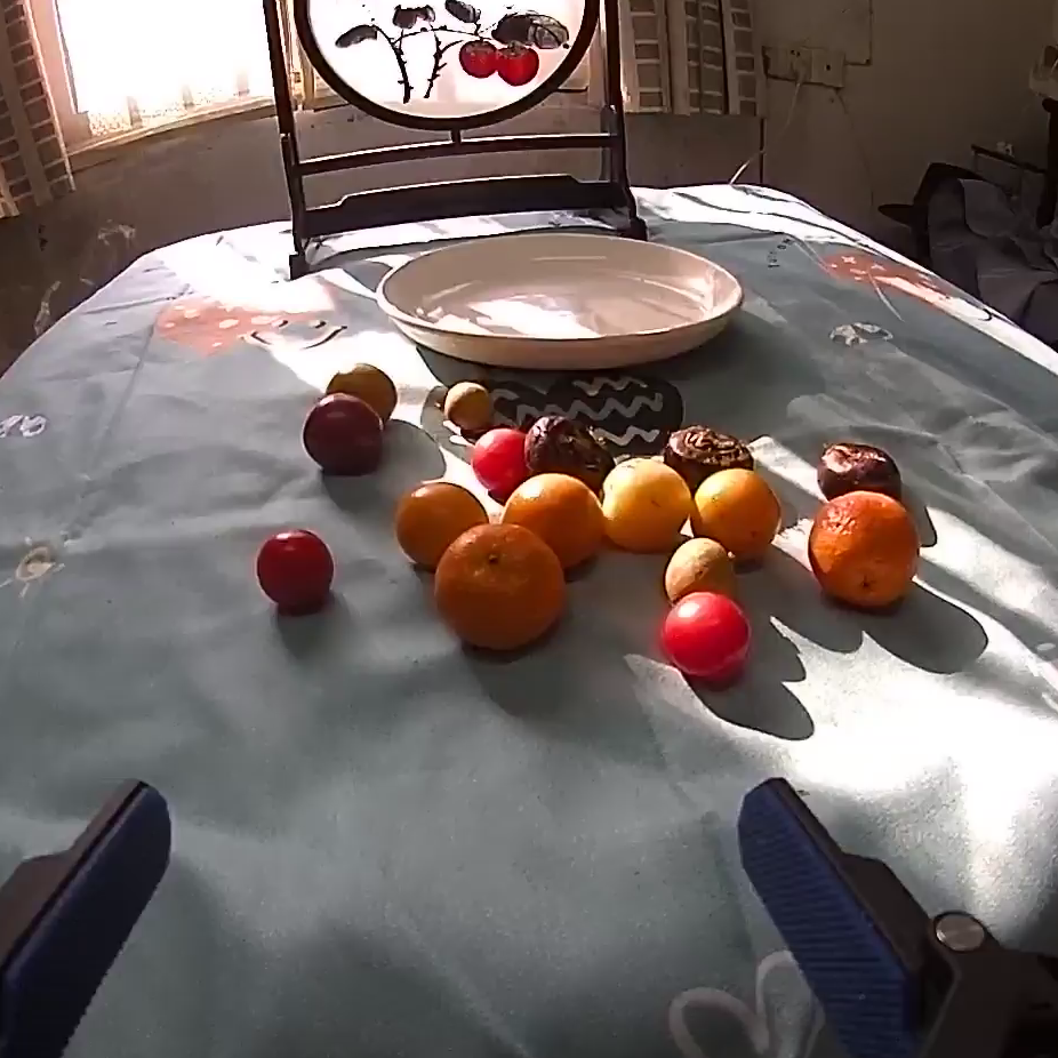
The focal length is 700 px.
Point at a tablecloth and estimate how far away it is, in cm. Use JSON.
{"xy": [248, 772], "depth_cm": 21.5}
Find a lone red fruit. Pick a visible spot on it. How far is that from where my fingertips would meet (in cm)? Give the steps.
Where the fingertips would meet: at (451, 766), depth: about 13.1 cm
Lone red fruit: at (293, 569), depth: about 26.2 cm
Ahead = object depth - fingertip depth = 26.2 - 13.1 = 13.1 cm
Right of the fingertips: about -6.0 cm
Down from the fingertips: about -4.0 cm
Total distance = sqrt(ahead^2 + right^2 + down^2) = sqrt(13.1^2 + (-6.0)^2 + (-4.0)^2) = 15.0 cm
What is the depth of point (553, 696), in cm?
23.0
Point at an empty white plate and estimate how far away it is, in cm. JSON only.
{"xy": [559, 299], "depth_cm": 49.8}
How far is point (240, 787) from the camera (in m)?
0.211
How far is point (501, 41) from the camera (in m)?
0.545
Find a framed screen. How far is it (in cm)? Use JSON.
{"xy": [442, 53], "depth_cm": 55.9}
